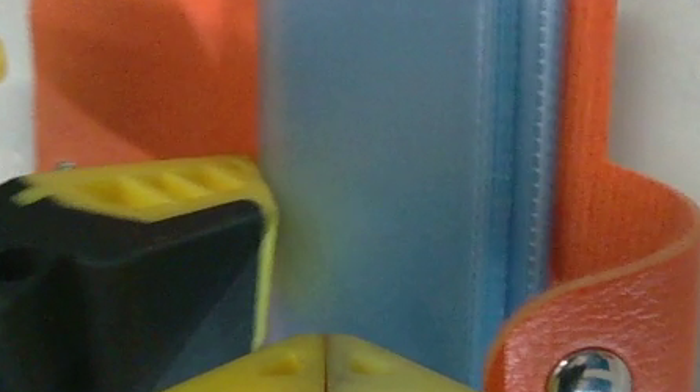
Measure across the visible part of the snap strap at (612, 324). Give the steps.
True size ≈ 2.3 cm
Edge pixels: (512, 317), (695, 331)
Size in the image = √((695 − 512)² + (331 − 317)²) = 184 px
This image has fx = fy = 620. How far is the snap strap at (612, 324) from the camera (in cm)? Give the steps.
Depth = focal length × true size ÷ size in the image = 620 × 2.3 ÷ 184 = 7.8 cm
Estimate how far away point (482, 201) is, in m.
0.093
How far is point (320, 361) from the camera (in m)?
0.081
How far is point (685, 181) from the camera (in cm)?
9.0
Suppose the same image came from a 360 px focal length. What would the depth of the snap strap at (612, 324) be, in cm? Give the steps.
Depth = focal length × true size ÷ size in the image = 360 × 2.3 ÷ 184 = 4.5 cm
